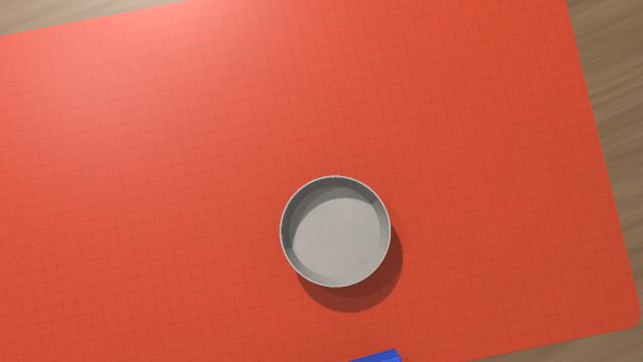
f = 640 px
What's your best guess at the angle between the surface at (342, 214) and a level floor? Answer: 0°
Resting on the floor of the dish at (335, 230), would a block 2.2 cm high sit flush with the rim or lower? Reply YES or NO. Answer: NO
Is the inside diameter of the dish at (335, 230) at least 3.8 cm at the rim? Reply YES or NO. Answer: YES
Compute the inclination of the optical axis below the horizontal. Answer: 84°
